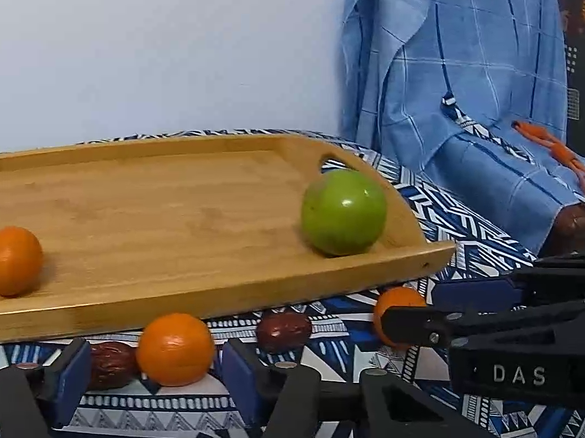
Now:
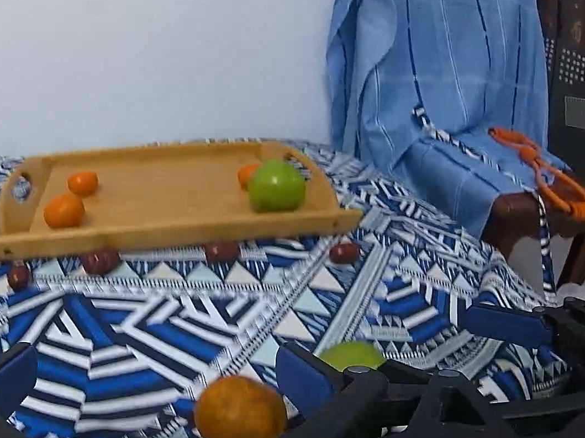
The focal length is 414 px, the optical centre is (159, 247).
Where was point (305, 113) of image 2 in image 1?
[314, 100]
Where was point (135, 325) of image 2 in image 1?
out of view
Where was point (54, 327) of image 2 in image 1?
out of view
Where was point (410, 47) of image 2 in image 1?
[438, 27]
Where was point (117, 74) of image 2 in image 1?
[87, 47]
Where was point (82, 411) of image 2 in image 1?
out of view
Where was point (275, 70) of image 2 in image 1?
[282, 46]
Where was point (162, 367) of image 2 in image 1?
out of view
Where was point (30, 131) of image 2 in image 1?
out of view
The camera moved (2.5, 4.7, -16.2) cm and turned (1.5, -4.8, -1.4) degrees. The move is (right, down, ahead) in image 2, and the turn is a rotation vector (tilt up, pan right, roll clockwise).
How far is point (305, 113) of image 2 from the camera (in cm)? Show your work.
Match in image 1: (314, 100)
Lens distortion: too large to triangulate
Estimated depth ~ 80.1 cm
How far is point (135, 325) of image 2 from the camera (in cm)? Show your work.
Match in image 1: out of view, so can't triangulate
Estimated depth ~ 30.1 cm
